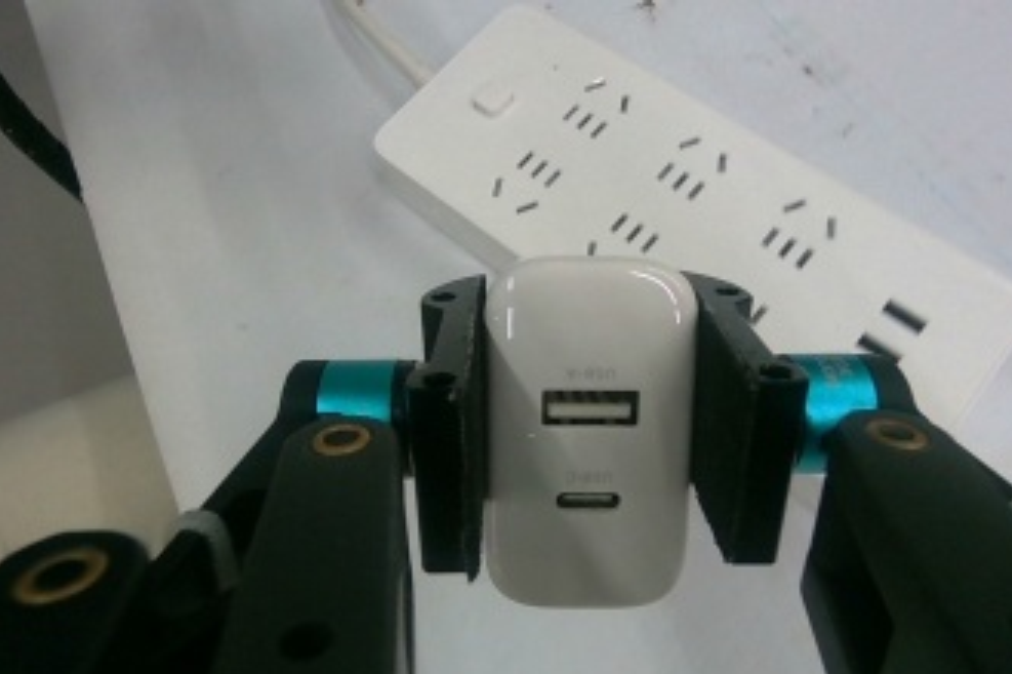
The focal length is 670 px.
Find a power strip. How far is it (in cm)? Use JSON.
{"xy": [555, 155], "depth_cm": 23.6}
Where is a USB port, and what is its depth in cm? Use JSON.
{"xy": [573, 407], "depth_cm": 9.0}
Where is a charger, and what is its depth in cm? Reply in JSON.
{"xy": [592, 318], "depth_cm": 9.0}
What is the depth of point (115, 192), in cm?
29.2
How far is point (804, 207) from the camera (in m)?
0.217
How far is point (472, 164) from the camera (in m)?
0.239
